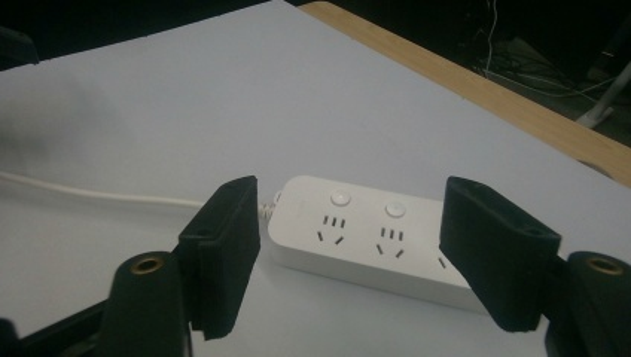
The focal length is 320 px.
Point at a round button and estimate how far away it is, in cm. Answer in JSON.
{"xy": [395, 208], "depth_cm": 24.1}
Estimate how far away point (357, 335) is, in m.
0.213
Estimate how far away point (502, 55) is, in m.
1.777
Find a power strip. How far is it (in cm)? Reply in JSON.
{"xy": [353, 234], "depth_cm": 22.7}
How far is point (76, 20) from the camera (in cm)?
46.7
